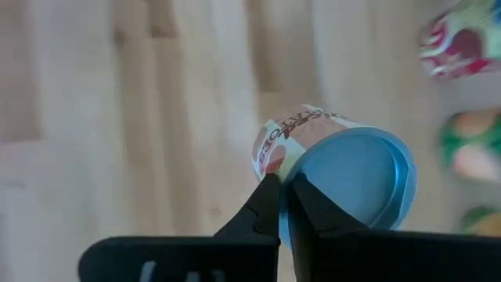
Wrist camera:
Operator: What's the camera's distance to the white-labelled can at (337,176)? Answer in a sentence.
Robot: The camera is 12.0 centimetres from the white-labelled can at (337,176).
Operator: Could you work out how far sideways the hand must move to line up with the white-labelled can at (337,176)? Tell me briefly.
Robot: Probably 2.9 centimetres to the right.
